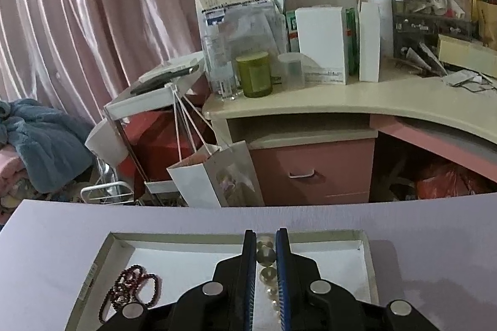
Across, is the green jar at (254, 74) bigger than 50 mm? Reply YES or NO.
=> YES
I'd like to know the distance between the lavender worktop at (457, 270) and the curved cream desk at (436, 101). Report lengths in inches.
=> Straight line: 16.6 in.
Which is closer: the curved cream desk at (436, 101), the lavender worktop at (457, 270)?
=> The lavender worktop is nearer.
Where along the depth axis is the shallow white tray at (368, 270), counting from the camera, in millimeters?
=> Roughly 204 mm from the viewpoint.
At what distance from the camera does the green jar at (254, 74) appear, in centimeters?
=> I'd say 55.2 cm.
